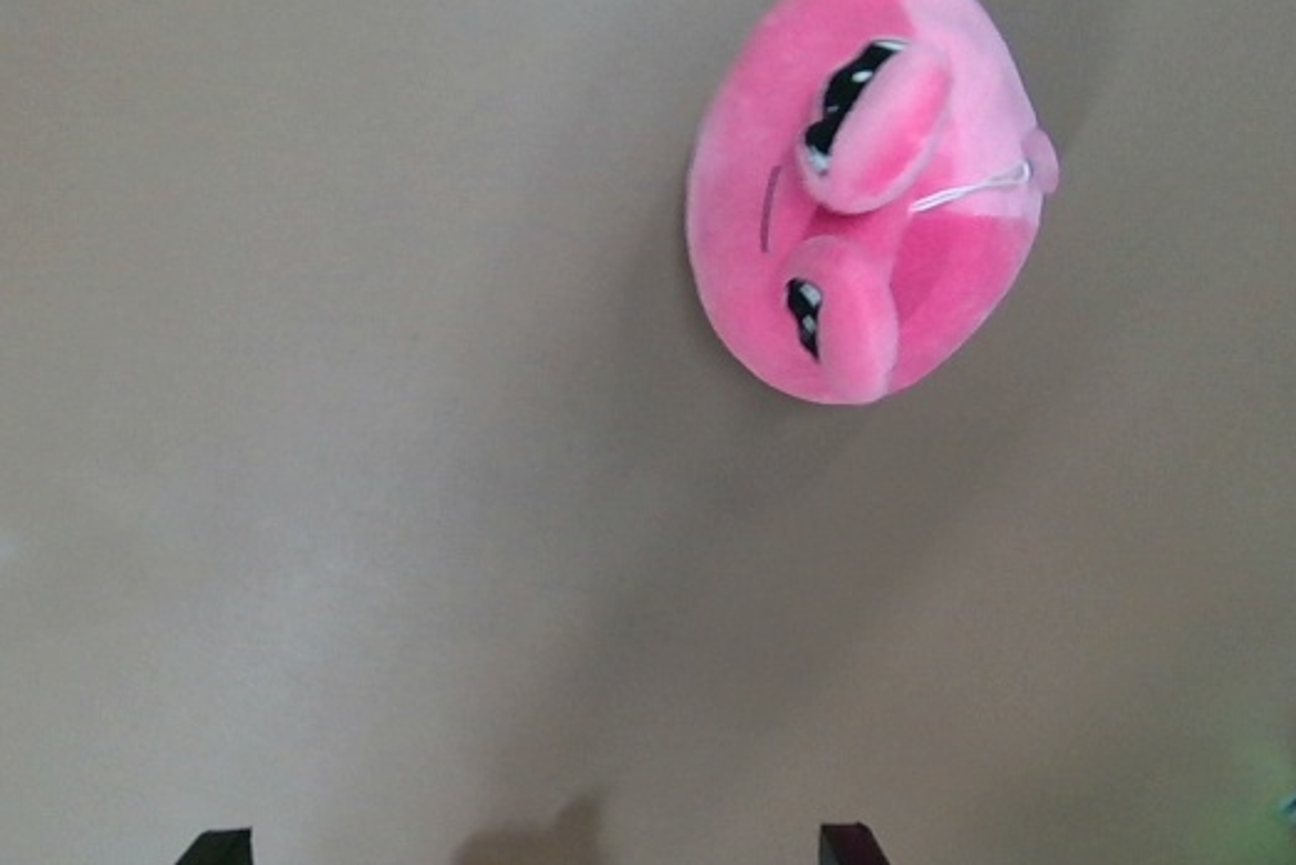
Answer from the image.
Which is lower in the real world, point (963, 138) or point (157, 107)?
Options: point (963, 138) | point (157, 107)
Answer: point (157, 107)
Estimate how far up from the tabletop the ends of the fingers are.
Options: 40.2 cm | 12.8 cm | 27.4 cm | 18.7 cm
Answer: 40.2 cm
